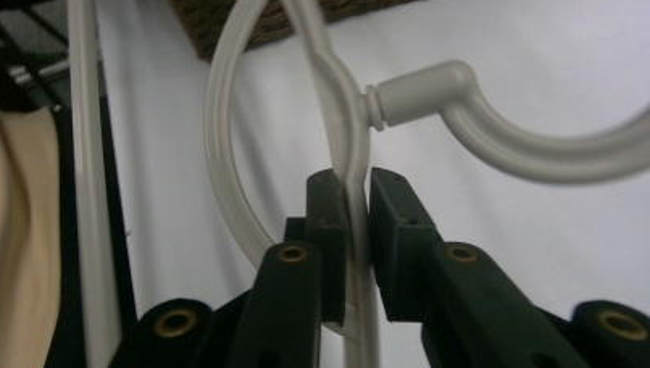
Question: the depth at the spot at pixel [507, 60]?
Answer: Around 258mm

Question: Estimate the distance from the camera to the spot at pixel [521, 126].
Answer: Around 237mm

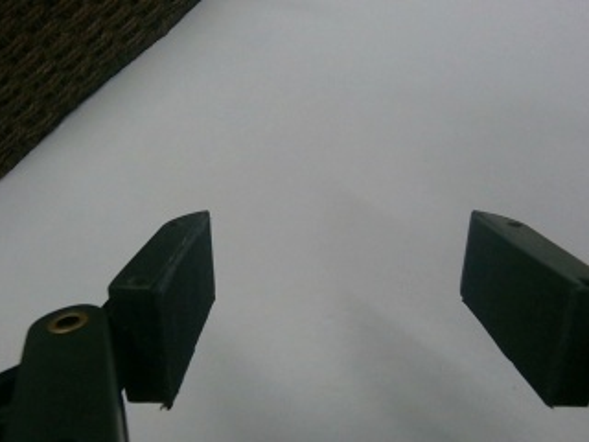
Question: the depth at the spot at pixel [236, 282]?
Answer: Around 210mm

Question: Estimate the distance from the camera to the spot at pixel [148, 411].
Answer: Around 192mm

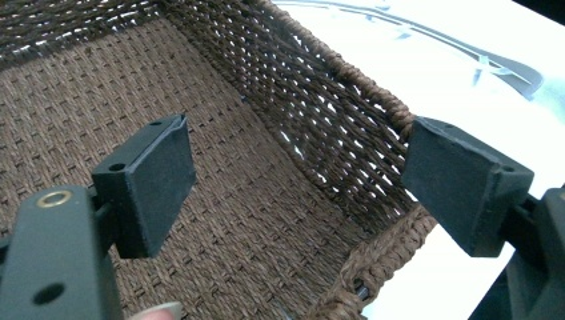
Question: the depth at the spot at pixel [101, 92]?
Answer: Around 287mm

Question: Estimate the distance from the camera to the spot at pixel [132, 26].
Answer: Around 345mm

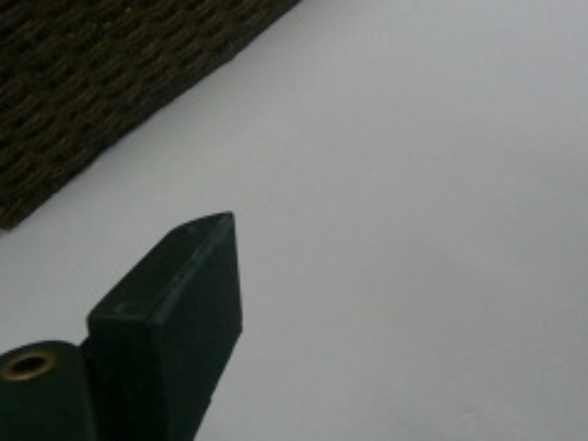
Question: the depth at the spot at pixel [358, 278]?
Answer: Around 247mm

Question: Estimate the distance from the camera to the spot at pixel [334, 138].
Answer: Around 308mm

